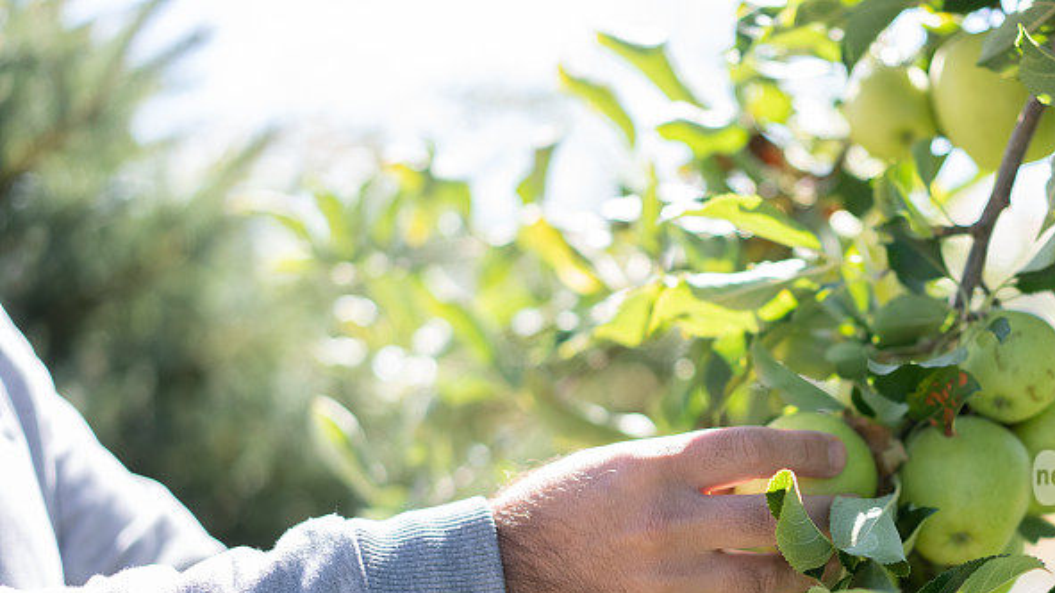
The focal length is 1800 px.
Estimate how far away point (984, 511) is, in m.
0.787
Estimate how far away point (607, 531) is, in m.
0.764
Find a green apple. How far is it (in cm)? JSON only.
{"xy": [966, 488], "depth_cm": 78.6}
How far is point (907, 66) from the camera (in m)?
0.939
